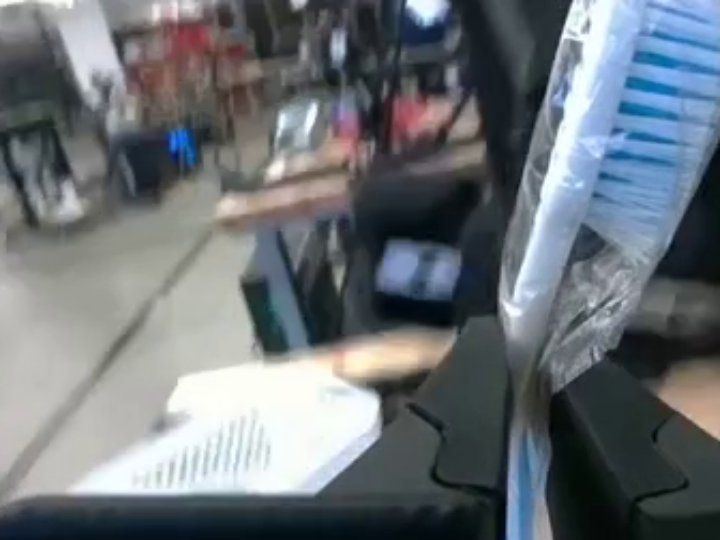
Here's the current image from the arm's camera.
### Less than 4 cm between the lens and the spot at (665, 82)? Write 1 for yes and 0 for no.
0

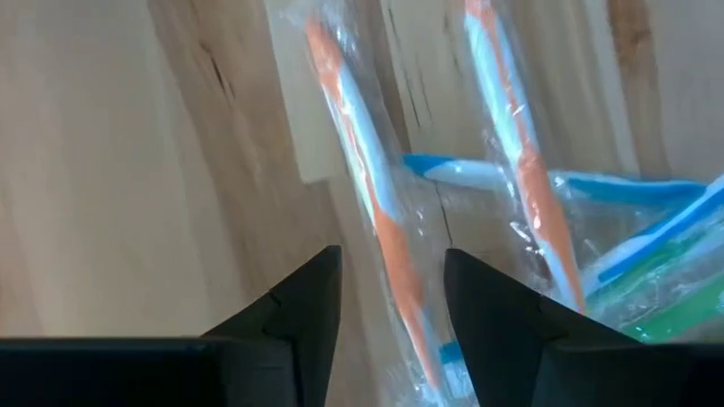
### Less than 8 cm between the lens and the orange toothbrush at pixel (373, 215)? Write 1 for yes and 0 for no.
0

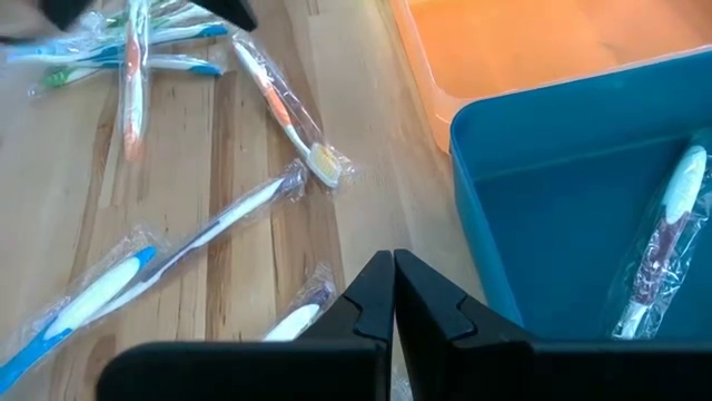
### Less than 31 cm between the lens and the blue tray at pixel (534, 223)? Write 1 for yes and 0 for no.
1

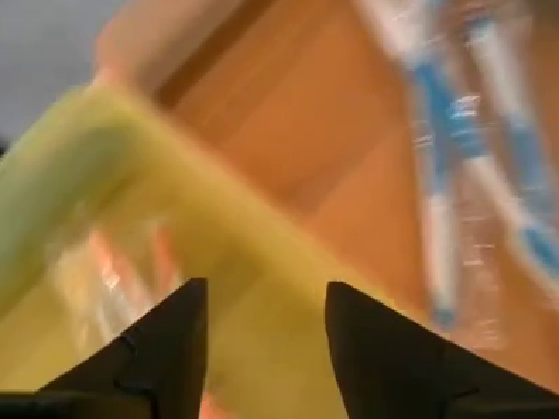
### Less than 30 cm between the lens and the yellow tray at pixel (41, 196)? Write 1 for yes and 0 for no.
1

